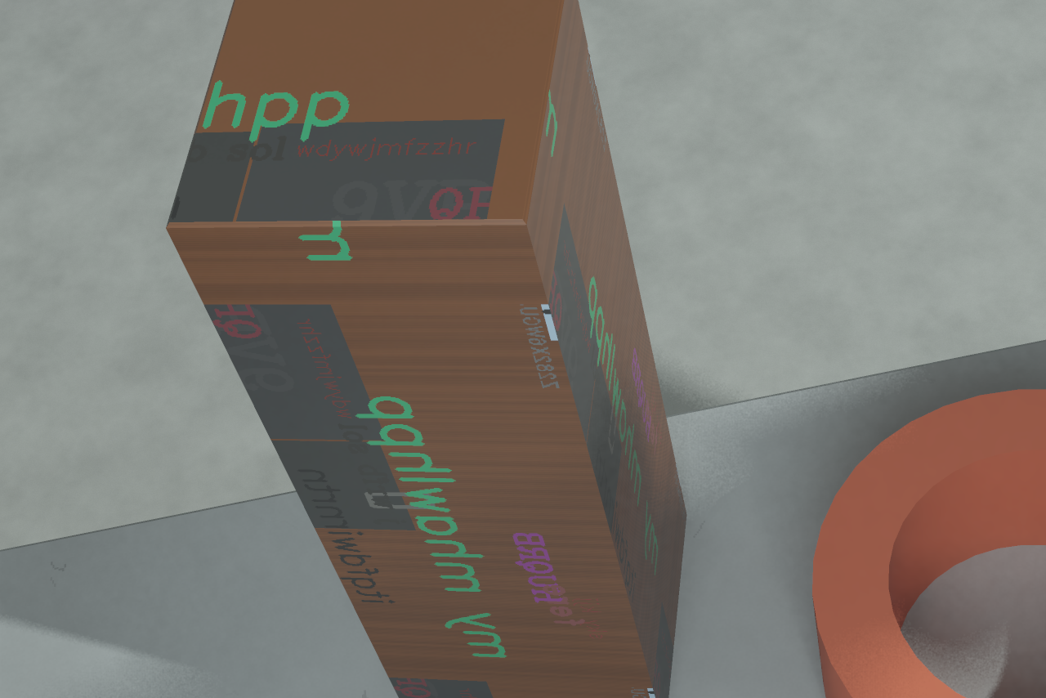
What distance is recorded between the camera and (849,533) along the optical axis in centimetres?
51.4

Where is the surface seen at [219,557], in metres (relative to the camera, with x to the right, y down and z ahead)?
(-0.090, 0.062, 0.601)

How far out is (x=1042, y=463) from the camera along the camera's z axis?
1.717 feet

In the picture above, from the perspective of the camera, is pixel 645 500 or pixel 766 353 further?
pixel 766 353

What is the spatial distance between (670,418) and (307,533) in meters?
0.113

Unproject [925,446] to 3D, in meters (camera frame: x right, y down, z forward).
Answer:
(0.104, 0.025, 0.525)

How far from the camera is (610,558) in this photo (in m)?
0.468

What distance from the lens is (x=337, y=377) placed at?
42.1cm

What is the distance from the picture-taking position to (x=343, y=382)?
0.422 metres

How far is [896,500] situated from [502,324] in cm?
16.1

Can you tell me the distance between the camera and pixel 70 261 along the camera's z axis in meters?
1.756

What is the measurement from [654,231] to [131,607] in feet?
3.613

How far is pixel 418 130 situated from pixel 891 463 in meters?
0.191

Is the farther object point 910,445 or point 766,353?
point 766,353

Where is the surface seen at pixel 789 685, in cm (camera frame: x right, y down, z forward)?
(7.2, 9.0, 54.5)

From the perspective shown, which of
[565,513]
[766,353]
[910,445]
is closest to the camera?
[565,513]

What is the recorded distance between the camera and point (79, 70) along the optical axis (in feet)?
6.225

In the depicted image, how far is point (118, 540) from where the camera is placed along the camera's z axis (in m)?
0.611

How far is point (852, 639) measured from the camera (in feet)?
1.628

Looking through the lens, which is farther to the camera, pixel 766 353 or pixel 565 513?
pixel 766 353

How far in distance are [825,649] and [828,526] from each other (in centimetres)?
3.5

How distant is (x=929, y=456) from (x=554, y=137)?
0.175 meters

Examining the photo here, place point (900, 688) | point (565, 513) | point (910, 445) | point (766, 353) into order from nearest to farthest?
point (565, 513) < point (900, 688) < point (910, 445) < point (766, 353)
